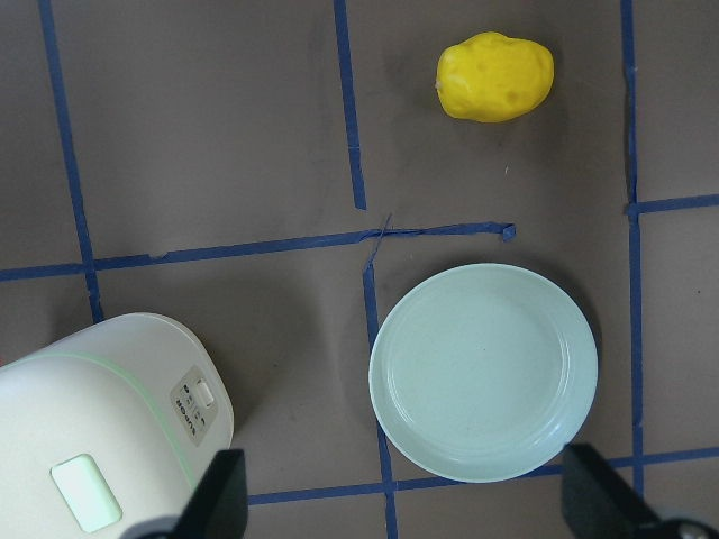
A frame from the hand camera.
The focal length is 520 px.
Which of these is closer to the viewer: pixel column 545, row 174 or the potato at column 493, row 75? potato at column 493, row 75
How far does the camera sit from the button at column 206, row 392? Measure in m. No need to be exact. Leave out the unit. 0.40
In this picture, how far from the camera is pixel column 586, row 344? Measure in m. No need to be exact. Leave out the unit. 0.45
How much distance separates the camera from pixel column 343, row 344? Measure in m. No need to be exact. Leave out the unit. 0.47
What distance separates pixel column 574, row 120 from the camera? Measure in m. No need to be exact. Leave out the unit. 0.44
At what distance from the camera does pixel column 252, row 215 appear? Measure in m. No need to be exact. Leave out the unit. 0.45
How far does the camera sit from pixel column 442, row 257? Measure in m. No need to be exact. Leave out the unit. 0.46
